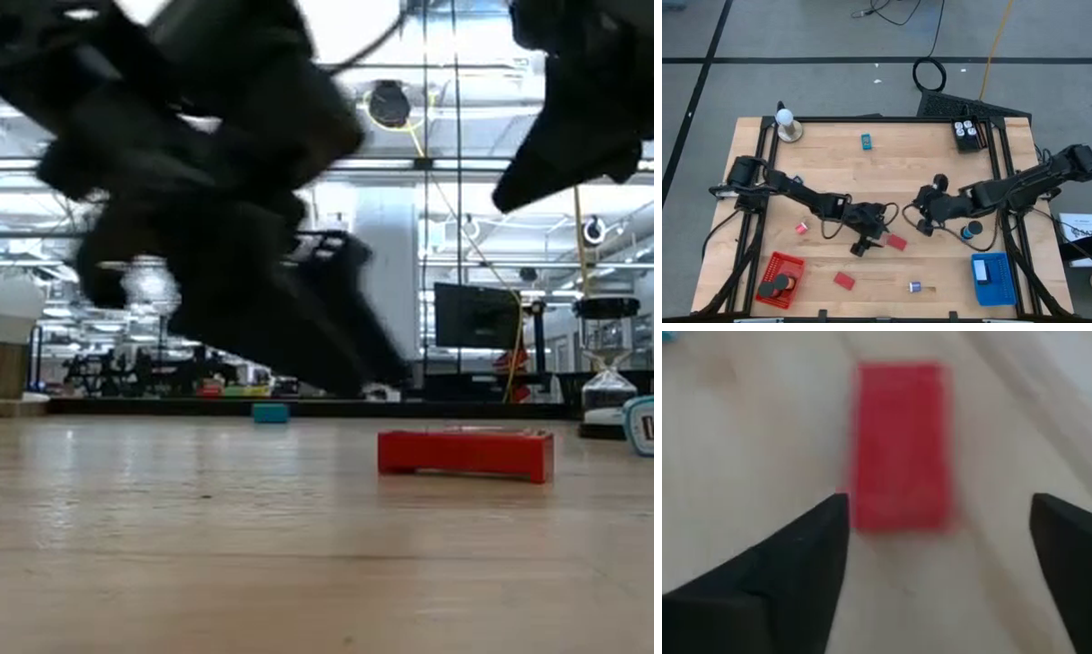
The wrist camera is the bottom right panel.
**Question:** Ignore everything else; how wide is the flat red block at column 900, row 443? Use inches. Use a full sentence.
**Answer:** The width of the flat red block at column 900, row 443 is 1.3 inches.

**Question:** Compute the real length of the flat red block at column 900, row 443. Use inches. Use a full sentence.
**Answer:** The overall length of the flat red block at column 900, row 443 works out to 2.4 inches.

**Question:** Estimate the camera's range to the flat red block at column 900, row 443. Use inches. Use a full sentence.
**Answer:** The camera sees the flat red block at column 900, row 443 at a depth of 5.3 inches.

